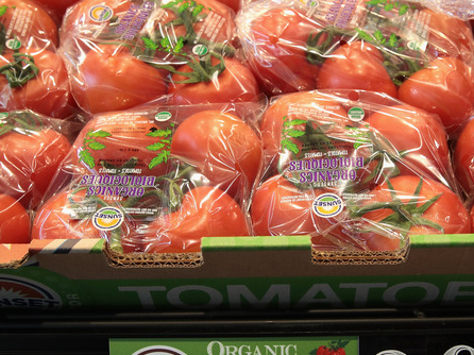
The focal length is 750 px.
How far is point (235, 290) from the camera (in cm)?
44.2
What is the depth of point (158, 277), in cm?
43.4
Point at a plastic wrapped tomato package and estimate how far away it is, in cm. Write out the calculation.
Position in the image: (362, 47)
Endpoints: (237, 21), (473, 72)
Apparent span = √((473 − 237)² + (72 − 21)²) = 241 px
Physical span ≈ 18.3 cm
Depth = focal length × physical span ÷ apparent span = 750 × 18.3 ÷ 241 = 57.0 cm
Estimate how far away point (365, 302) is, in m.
0.45
